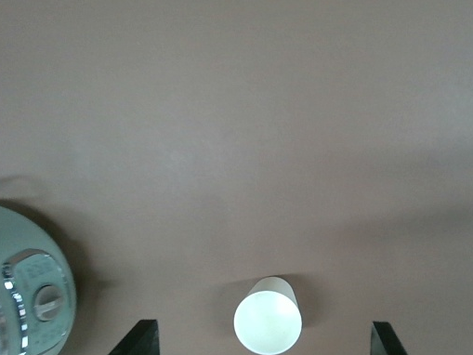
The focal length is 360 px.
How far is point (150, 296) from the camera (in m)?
0.494
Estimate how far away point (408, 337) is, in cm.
49.1
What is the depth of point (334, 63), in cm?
44.9
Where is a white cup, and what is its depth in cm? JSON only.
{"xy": [267, 322], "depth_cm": 40.3}
